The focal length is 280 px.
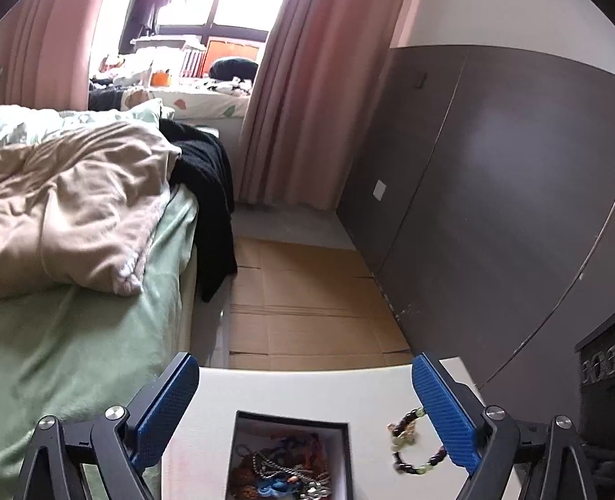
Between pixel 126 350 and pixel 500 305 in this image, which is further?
pixel 500 305

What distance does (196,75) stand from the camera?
1.767m

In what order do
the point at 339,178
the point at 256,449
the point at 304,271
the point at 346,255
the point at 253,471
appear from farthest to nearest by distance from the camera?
the point at 339,178 > the point at 346,255 > the point at 304,271 > the point at 256,449 > the point at 253,471

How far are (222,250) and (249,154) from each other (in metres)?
0.693

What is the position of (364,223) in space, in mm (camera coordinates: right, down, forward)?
(304, -141, 1450)

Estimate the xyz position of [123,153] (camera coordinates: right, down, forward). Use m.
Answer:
(-0.423, -0.235, 0.515)

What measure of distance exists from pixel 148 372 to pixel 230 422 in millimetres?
111

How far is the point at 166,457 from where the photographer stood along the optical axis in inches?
7.05

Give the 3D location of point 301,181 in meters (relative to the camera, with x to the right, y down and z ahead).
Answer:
(-0.035, -0.403, 1.595)

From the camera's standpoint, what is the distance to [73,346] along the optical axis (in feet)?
0.759

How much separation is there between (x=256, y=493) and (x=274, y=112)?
1.472 meters

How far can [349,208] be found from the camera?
164.4 cm

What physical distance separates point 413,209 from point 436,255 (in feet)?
0.805

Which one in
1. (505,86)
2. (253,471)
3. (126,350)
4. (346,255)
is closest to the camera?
(253,471)

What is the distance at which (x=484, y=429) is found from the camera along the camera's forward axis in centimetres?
5.7

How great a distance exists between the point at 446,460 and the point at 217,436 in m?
0.273

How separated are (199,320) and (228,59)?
1513 mm

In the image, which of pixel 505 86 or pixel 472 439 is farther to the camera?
pixel 505 86

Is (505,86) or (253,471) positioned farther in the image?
(505,86)

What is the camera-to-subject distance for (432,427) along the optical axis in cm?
27.6

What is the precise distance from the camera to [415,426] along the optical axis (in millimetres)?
275

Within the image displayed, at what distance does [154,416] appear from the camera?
64 mm

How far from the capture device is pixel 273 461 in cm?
19.0
